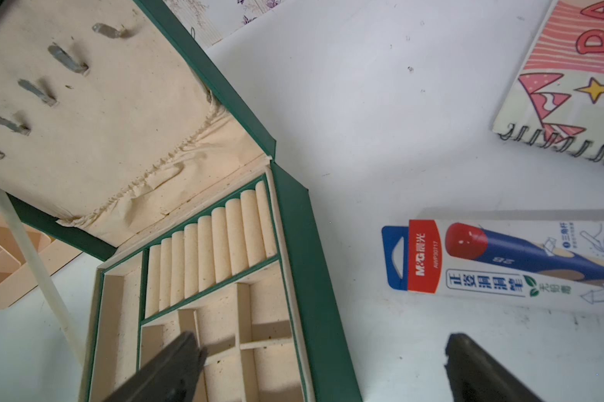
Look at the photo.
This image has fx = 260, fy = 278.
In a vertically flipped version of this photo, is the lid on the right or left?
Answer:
Left
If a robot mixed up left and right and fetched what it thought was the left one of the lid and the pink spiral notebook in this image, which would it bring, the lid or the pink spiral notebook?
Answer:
The pink spiral notebook
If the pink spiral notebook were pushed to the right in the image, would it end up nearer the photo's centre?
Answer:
No
